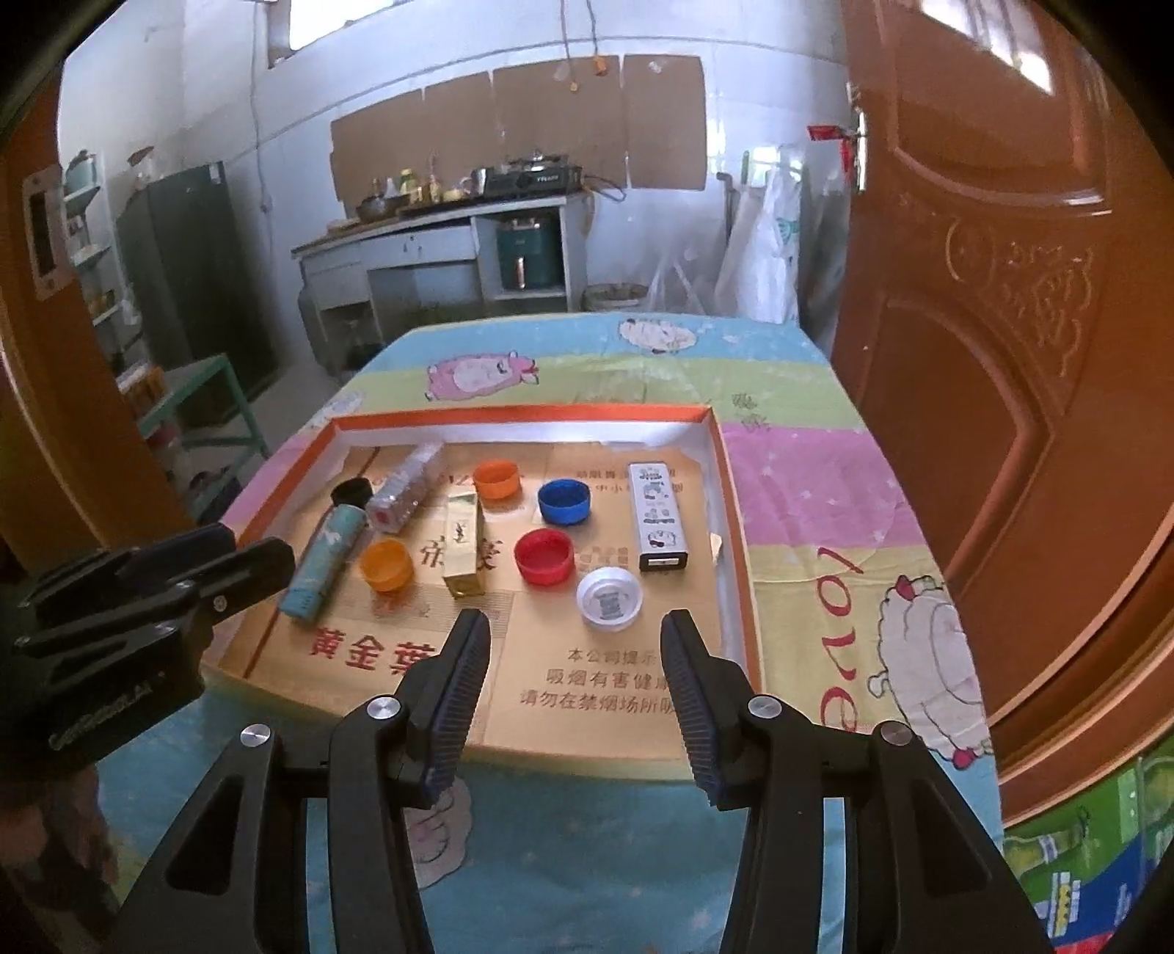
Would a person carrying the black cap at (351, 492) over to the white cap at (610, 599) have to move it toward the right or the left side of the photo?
right

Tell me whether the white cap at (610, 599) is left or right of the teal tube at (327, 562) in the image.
right

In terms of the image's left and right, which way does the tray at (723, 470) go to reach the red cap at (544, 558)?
left

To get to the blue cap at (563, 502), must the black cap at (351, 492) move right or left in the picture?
right

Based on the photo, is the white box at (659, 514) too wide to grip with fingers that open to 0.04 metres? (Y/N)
N

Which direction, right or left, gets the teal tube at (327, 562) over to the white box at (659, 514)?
right

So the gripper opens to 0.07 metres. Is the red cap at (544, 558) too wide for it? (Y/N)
N

